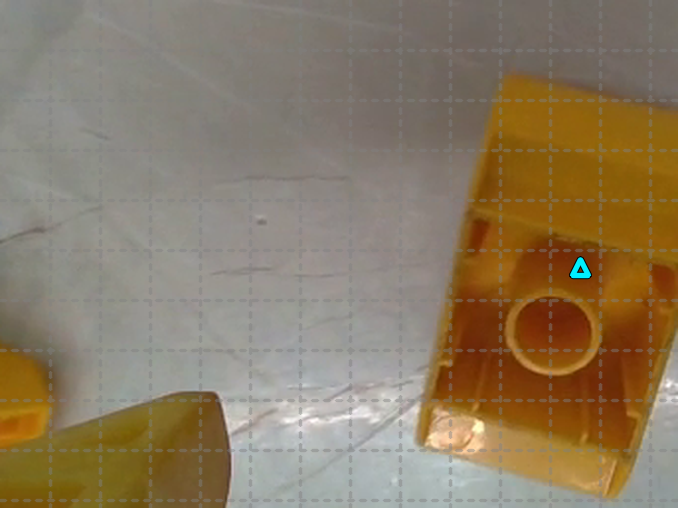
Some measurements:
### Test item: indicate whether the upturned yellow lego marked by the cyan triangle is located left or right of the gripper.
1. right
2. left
1

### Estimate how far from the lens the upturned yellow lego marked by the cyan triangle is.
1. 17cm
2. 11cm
2

